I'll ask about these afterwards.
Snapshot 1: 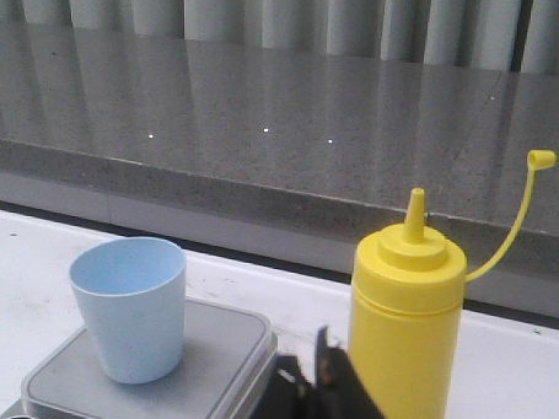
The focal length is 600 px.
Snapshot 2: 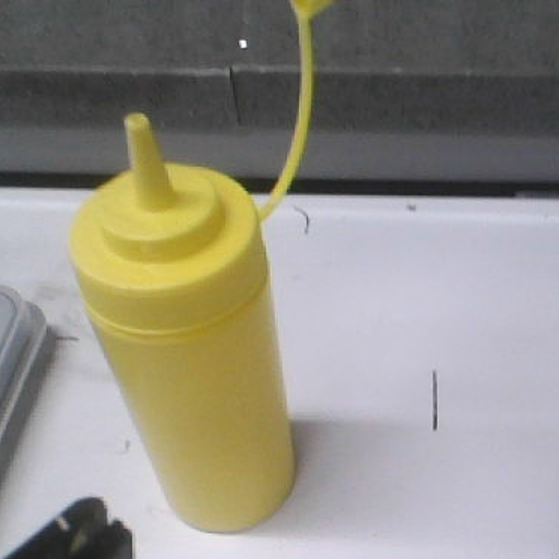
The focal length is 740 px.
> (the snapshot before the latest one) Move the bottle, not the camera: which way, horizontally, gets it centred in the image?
left
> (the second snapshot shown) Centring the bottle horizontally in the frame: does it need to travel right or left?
right
